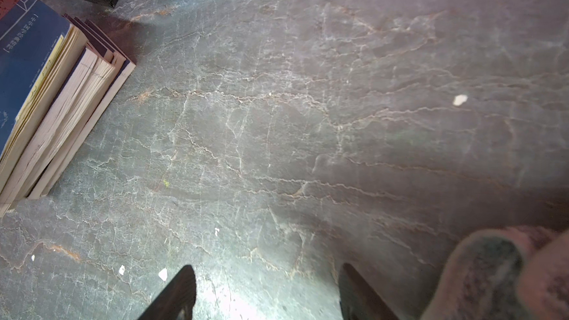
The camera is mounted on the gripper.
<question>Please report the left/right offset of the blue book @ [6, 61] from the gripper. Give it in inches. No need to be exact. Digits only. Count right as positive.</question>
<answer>-9</answer>
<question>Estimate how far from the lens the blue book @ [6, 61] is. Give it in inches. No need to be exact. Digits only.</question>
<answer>7</answer>
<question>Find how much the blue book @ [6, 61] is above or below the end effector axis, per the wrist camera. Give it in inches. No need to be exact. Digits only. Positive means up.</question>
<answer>3</answer>
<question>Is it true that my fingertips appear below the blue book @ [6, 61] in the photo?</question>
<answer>yes</answer>
